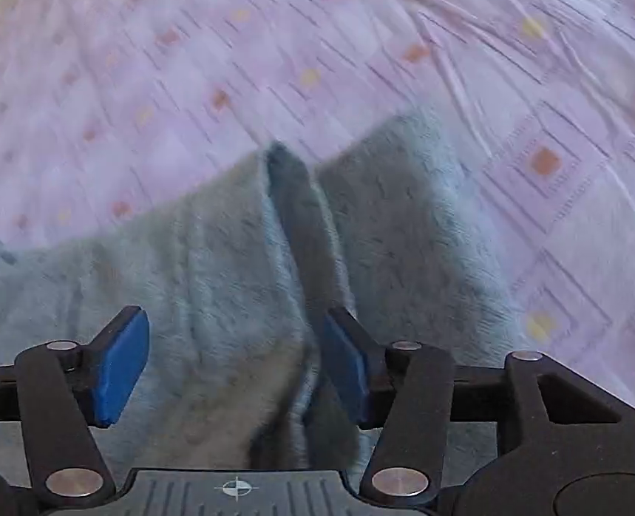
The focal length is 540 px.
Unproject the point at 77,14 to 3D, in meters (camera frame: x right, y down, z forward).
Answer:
(-0.216, -0.221, 0.441)

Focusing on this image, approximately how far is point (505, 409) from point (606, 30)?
189 millimetres

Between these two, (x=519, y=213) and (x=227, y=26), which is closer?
(x=519, y=213)

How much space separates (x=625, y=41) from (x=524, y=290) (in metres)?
0.114

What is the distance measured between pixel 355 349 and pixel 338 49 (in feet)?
0.682

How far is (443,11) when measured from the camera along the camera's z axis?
24.8cm

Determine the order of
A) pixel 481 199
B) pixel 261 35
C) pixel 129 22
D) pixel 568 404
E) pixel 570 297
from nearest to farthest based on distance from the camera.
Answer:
pixel 568 404 < pixel 570 297 < pixel 481 199 < pixel 261 35 < pixel 129 22

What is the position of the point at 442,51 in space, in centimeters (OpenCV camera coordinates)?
(6.0, -9.3, 24.2)

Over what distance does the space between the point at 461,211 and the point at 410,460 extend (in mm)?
146

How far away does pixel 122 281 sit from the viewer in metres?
0.257

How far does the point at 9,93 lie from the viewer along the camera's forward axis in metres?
0.464

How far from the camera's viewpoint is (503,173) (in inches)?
8.14

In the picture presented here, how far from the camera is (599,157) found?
0.618 ft

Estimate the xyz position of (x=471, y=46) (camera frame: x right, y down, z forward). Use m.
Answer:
(0.072, -0.093, 0.235)

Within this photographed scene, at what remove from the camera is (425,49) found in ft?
0.812

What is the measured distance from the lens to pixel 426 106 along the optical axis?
0.237 metres

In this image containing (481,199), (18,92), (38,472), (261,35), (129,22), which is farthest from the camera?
(18,92)

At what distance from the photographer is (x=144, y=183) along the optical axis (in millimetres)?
316

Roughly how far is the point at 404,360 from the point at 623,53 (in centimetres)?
17.8

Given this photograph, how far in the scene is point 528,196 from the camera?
0.199 metres

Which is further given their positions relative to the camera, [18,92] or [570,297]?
[18,92]

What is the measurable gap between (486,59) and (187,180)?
17.0cm

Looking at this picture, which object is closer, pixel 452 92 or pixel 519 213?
pixel 519 213
